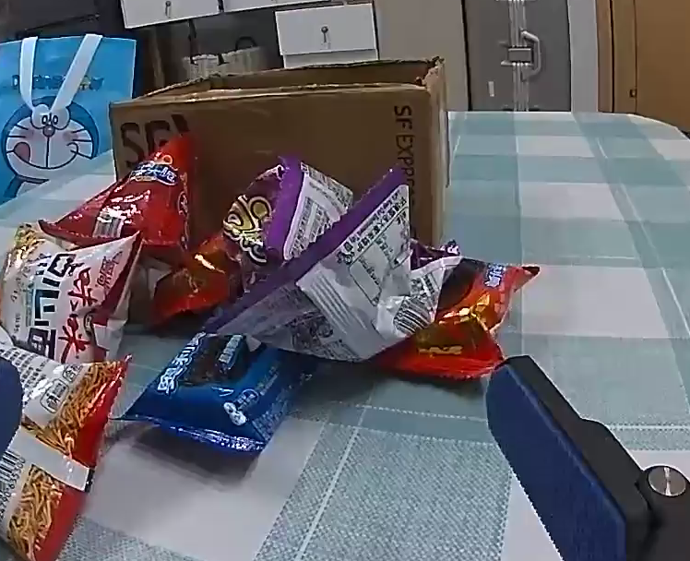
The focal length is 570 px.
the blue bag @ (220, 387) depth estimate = 0.23 metres
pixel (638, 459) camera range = 0.20 metres
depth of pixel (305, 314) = 0.22 metres
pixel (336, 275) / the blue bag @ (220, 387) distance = 0.07 metres
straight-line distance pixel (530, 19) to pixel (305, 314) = 1.95 metres
